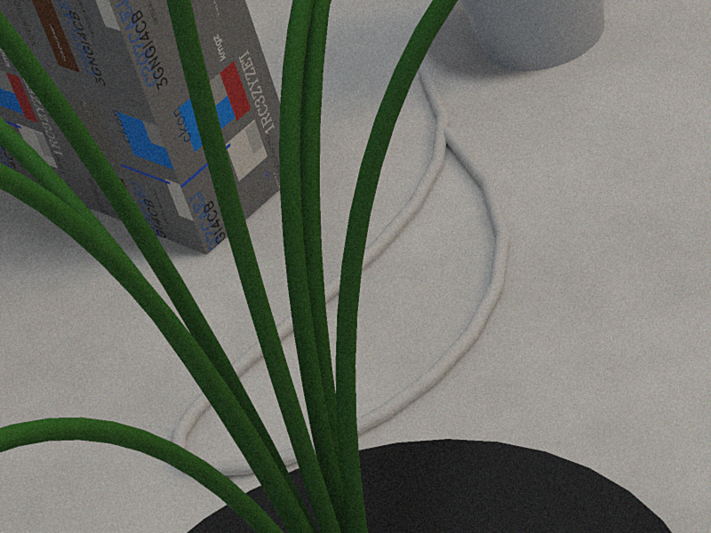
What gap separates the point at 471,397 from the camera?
0.75m

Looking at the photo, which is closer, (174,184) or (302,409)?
(302,409)

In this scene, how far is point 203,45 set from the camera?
2.657 feet

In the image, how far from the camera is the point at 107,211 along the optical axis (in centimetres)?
87.6

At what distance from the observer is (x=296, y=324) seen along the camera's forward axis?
0.44 meters

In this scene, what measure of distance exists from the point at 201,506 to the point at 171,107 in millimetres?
155

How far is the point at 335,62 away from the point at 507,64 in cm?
7.9

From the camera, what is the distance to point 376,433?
74.4 cm

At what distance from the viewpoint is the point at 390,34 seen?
0.93m

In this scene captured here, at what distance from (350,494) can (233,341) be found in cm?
35.1

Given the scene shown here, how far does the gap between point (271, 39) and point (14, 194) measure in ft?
1.89

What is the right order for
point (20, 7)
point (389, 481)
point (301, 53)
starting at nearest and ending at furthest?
1. point (301, 53)
2. point (389, 481)
3. point (20, 7)

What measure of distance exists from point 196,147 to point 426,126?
3.93 inches

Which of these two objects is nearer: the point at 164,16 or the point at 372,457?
the point at 372,457

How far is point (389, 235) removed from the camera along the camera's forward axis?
818 millimetres

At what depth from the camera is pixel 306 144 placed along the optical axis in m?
0.43

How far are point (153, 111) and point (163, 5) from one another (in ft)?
0.13

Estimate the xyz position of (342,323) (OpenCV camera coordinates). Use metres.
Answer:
(-0.002, 0.011, 0.428)

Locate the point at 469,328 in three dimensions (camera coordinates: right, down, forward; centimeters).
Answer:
(3.9, 2.1, 76.5)

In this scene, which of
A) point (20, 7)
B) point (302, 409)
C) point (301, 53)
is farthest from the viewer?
point (20, 7)

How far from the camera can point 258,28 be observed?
957 millimetres

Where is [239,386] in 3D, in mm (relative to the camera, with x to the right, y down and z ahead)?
(-23, 23, 432)

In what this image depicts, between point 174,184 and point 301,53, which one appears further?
point 174,184
